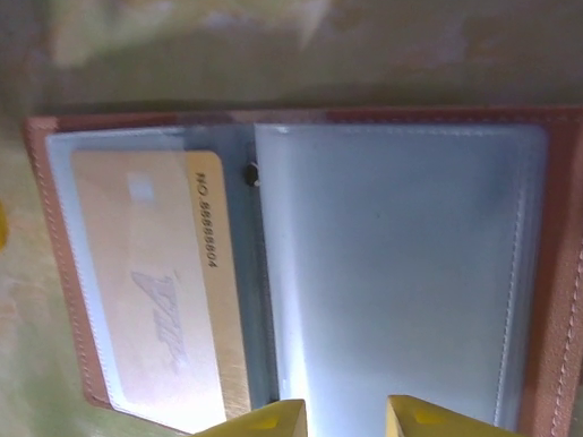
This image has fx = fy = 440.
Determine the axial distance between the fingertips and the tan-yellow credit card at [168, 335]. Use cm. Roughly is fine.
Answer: 4 cm
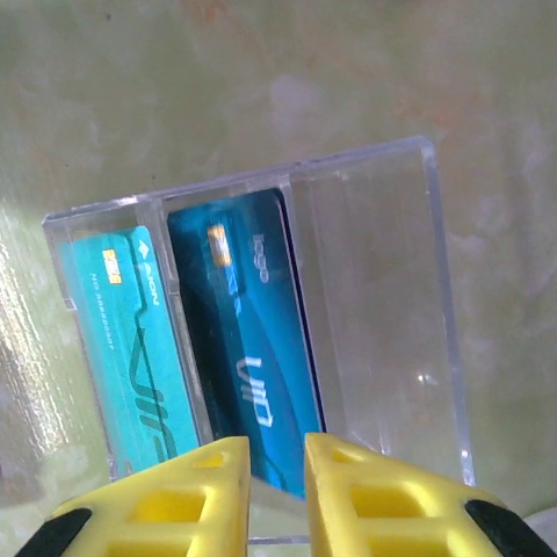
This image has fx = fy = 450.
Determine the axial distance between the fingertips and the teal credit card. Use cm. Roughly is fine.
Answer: 6 cm
